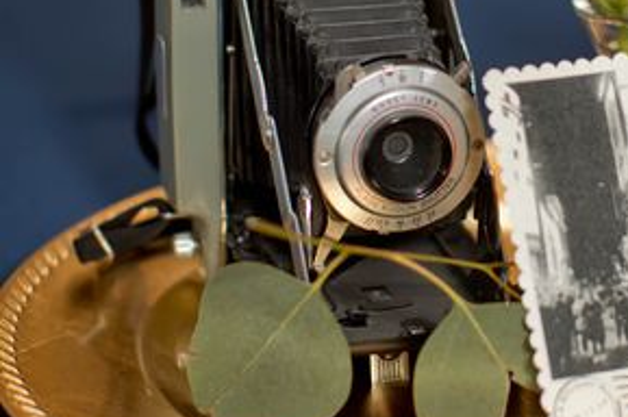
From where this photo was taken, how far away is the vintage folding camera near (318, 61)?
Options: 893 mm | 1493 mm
893 mm
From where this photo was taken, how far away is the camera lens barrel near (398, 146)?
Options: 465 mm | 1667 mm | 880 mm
880 mm
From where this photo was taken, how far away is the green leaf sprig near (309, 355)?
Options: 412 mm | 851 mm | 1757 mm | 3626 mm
851 mm
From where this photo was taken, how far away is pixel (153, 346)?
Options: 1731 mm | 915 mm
915 mm
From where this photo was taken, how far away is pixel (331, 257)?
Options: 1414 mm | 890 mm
890 mm
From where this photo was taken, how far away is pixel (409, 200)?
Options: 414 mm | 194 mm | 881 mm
881 mm
